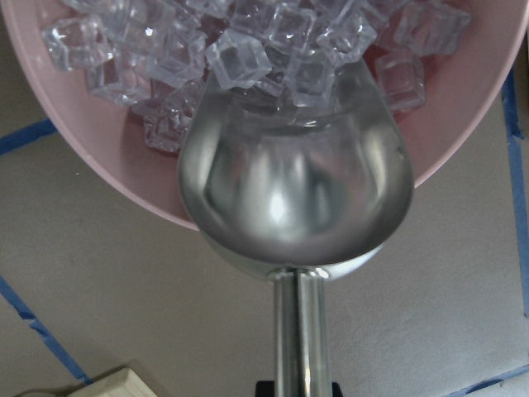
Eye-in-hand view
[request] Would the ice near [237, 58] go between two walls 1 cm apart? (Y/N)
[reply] N.
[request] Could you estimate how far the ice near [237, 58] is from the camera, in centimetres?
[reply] 16.8 cm.
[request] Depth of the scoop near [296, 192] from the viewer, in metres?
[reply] About 0.148 m.
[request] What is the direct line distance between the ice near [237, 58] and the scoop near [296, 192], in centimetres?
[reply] 6.7 cm or so.
